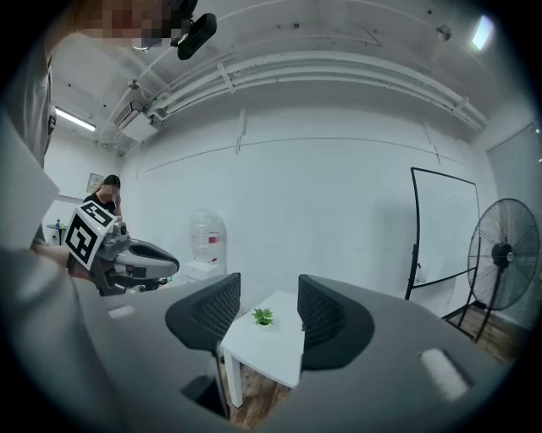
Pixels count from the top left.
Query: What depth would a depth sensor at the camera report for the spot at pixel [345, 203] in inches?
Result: The spot at pixel [345, 203] sits 39.4 in from the camera.
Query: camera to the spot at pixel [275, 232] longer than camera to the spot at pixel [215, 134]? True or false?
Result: false
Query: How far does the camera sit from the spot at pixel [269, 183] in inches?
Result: The depth of the spot at pixel [269, 183] is 46.7 in.
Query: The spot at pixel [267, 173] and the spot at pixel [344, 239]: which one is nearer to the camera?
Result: Of the spot at pixel [267, 173] and the spot at pixel [344, 239], the lower depth value goes to the spot at pixel [344, 239].
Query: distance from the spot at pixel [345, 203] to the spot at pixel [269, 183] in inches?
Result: From the spot at pixel [345, 203] to the spot at pixel [269, 183] it is 27.6 in.
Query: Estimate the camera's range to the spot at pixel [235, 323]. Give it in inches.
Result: From the lens, the spot at pixel [235, 323] is about 18.2 in away.
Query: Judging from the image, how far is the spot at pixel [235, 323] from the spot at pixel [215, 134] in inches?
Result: distance from the spot at pixel [235, 323] to the spot at pixel [215, 134] is roughly 76.5 in
